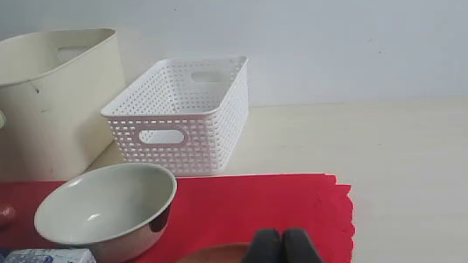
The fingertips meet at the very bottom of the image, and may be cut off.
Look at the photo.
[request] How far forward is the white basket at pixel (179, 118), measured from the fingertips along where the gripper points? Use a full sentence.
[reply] The approach-axis offset between the TCP and the white basket at pixel (179, 118) is 37.4 centimeters.
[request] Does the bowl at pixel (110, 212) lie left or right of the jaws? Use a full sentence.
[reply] With respect to the fingers, the bowl at pixel (110, 212) is located on the left.
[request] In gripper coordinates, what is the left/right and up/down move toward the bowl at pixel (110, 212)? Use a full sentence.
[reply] The in-plane displacement from the gripper axis to the bowl at pixel (110, 212) amounts to 17.4 centimeters to the left and 15.7 centimeters down.
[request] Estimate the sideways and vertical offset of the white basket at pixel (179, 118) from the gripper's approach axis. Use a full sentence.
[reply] The alignment correction needed for the white basket at pixel (179, 118) in the tool frame is 11.0 centimeters to the left and 7.6 centimeters down.
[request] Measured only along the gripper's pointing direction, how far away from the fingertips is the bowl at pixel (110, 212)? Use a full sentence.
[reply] The approach-axis offset between the TCP and the bowl at pixel (110, 212) is 30.3 centimeters.
